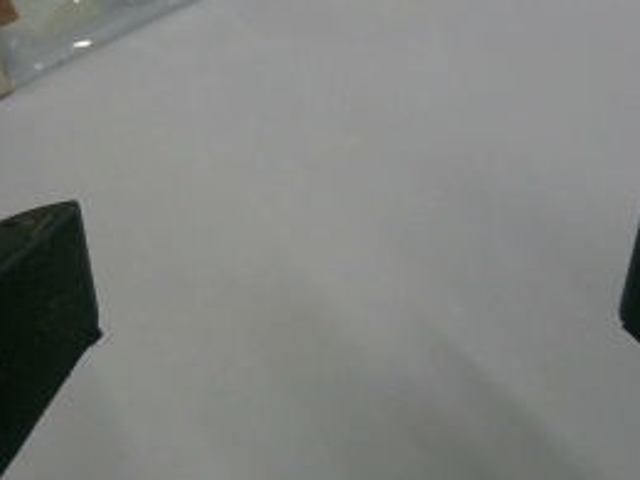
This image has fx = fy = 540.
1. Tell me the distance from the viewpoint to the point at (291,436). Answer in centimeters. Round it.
I'd estimate 13cm.
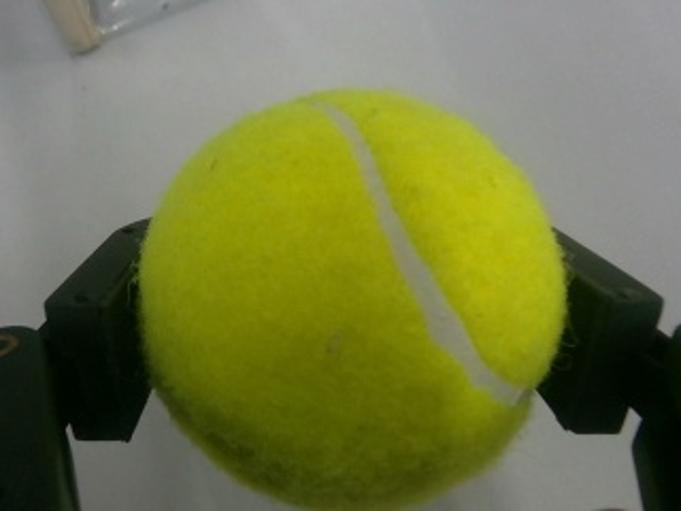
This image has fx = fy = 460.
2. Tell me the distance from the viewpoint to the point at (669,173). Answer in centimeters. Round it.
I'd estimate 15cm.
